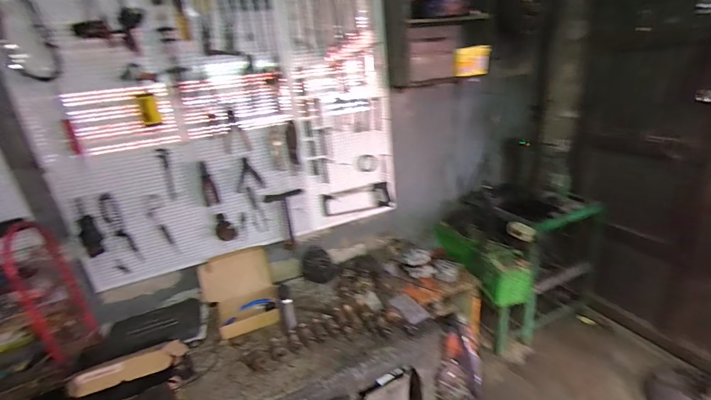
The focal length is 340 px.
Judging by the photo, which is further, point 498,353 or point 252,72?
point 498,353

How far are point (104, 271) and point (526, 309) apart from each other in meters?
2.100

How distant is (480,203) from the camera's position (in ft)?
6.881

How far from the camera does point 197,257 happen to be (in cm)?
156.0

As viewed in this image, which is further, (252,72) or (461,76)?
(461,76)

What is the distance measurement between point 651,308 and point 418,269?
4.352 feet

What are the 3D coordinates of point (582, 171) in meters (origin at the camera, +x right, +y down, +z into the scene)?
(1.454, -0.180, 2.182)

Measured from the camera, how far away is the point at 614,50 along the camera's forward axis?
5.941ft

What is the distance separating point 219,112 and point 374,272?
3.474ft

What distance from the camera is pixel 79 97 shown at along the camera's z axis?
125.1 cm

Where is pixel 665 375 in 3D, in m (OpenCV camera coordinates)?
(1.597, 0.905, 1.751)

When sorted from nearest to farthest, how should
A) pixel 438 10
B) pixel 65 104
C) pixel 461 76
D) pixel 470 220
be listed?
pixel 65 104 → pixel 438 10 → pixel 461 76 → pixel 470 220

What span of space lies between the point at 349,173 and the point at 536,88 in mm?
1459

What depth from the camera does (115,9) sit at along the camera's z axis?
1.135 metres

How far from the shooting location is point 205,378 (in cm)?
124.3

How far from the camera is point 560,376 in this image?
1.839 meters

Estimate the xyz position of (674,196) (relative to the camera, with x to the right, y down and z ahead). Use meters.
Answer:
(1.632, -0.016, 1.738)

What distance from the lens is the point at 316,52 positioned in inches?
61.15

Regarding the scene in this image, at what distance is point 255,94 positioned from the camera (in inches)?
59.77

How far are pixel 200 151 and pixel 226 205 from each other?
266 millimetres

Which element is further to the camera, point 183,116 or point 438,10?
point 438,10

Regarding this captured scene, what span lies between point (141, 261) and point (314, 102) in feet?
3.377

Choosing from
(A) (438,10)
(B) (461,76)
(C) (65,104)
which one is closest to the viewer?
(C) (65,104)
